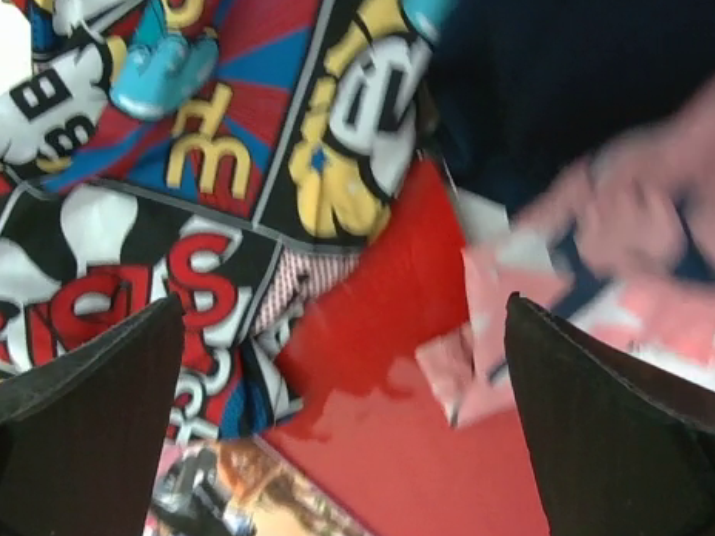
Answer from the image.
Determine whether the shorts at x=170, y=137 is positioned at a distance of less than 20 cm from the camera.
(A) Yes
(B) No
B
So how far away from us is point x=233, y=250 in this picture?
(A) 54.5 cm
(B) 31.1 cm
B
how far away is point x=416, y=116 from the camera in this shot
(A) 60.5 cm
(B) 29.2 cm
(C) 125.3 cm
B
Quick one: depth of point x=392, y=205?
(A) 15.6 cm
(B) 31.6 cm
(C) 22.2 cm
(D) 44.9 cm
B
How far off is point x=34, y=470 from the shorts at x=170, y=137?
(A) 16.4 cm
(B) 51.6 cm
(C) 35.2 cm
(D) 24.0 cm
D
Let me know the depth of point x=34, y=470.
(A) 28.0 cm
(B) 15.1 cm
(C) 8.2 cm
C
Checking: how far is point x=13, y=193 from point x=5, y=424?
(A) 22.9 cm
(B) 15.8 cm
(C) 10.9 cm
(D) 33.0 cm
A
